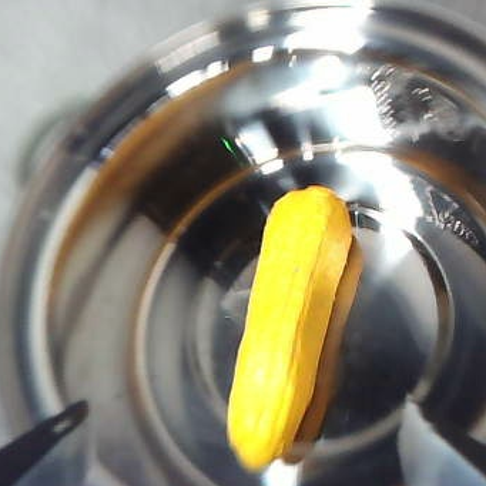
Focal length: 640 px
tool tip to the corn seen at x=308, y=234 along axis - 17.0 centimeters.
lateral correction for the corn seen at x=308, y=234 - Right.
